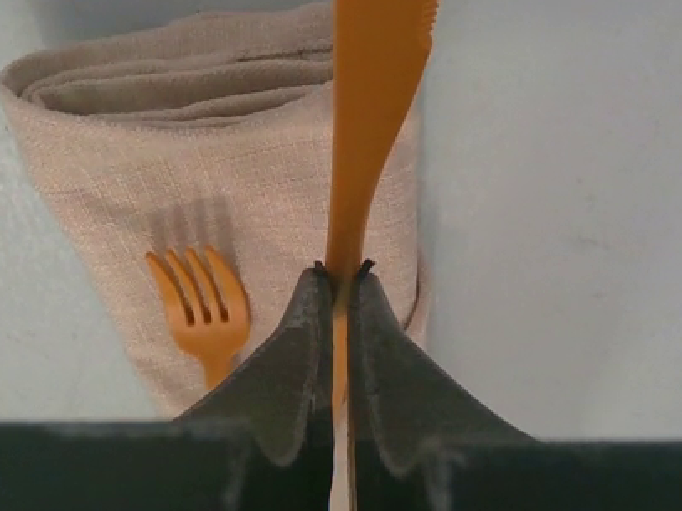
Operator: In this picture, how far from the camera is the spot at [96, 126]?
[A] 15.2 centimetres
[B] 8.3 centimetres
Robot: A
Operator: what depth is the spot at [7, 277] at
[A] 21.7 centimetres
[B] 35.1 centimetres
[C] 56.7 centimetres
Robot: A
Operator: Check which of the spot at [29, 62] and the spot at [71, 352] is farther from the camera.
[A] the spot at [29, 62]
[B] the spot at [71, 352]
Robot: B
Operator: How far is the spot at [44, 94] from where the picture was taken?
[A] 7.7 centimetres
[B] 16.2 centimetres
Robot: B
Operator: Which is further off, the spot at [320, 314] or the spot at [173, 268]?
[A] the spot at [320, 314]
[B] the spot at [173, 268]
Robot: B
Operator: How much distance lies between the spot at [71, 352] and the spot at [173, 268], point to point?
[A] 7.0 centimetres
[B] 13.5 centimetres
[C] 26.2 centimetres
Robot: A
